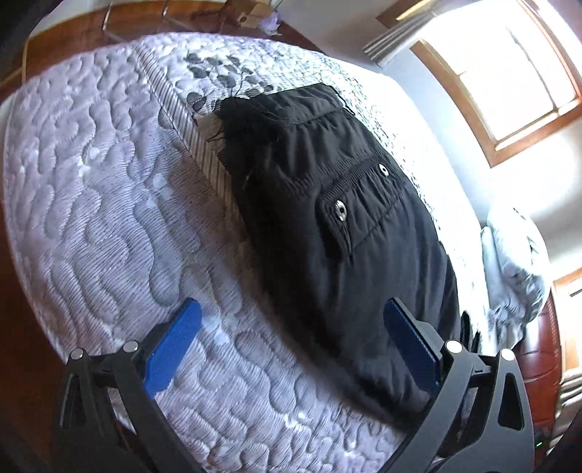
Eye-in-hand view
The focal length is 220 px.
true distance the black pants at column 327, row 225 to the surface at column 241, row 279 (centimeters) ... 6
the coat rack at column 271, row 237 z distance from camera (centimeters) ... Coat rack not found.
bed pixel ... column 109, row 218
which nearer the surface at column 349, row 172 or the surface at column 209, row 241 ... surface at column 209, row 241
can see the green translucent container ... No.
